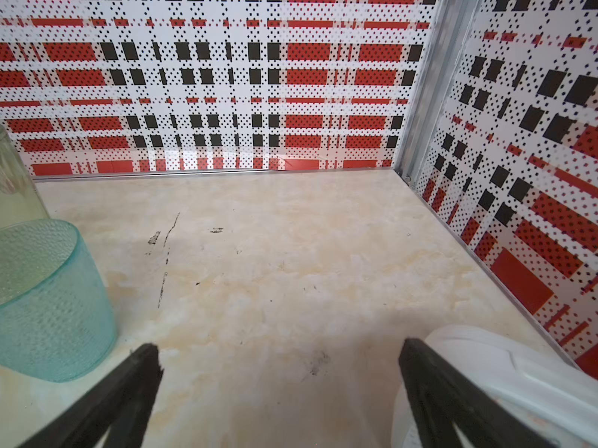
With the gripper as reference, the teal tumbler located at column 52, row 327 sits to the left.
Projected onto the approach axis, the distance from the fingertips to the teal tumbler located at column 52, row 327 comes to 0.048 m.
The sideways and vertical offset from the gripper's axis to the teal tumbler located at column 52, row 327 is 0.141 m left and 0.037 m down.
